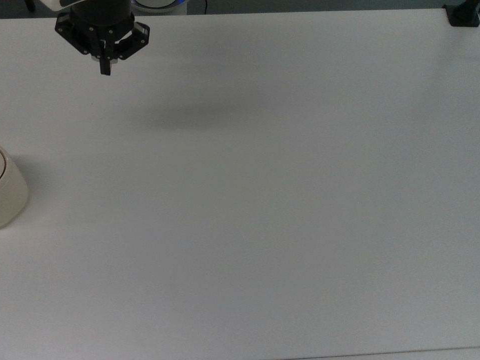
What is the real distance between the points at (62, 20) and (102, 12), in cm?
8.9
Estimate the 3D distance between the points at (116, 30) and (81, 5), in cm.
7.1
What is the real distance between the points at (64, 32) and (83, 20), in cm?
6.3
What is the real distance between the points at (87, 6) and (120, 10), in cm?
4.0
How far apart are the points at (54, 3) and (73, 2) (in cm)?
2.5
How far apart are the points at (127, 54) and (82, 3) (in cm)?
11.9
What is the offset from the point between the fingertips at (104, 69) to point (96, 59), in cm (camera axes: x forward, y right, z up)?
-3.0, -0.7, 0.6
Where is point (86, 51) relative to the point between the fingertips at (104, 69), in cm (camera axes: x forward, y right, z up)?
-5.3, -1.5, 1.2
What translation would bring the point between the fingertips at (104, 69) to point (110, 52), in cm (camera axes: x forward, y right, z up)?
-5.4, 1.9, 1.1
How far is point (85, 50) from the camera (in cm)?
63.3
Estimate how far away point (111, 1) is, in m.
0.525
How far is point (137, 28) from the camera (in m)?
0.603
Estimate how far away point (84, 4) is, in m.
0.528
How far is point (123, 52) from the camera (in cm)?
63.3
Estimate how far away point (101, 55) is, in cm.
64.9
